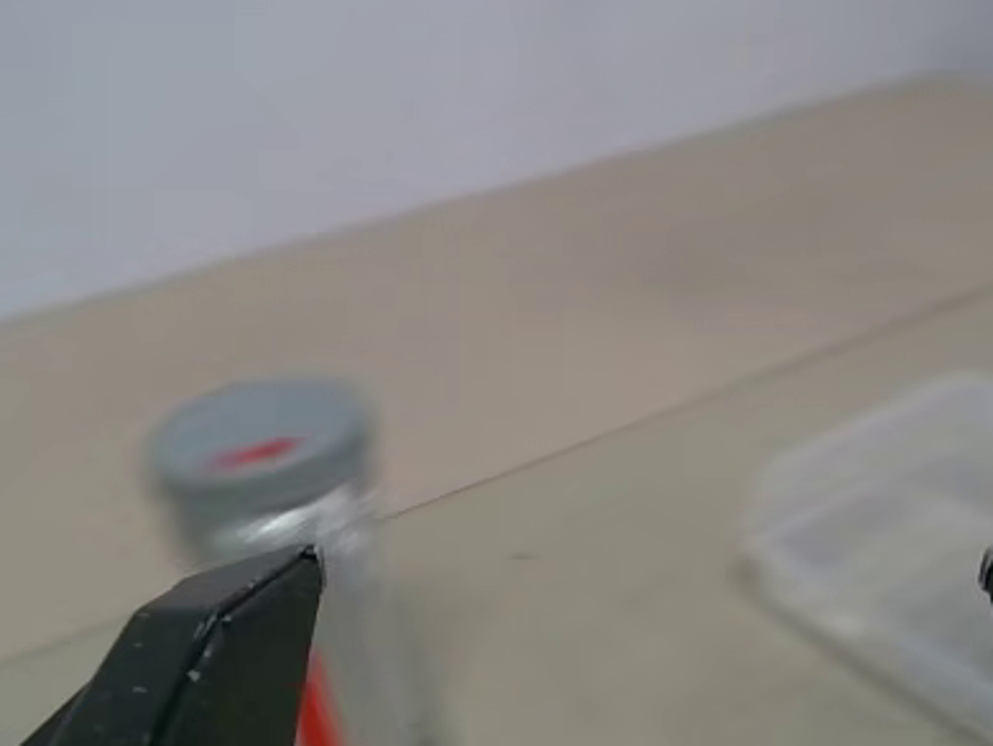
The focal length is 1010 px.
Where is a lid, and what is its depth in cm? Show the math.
Location: (282, 440)
Opposite edges: (149, 441), (368, 441)
Span in the image = 368 - 149 = 219 px
True span ≈ 4.5 cm
Depth = focal length · true span / span in the image = 1010 · 4.5 / 219 = 20.8 cm
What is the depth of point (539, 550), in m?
0.332
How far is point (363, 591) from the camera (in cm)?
23.2
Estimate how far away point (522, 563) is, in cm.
32.8
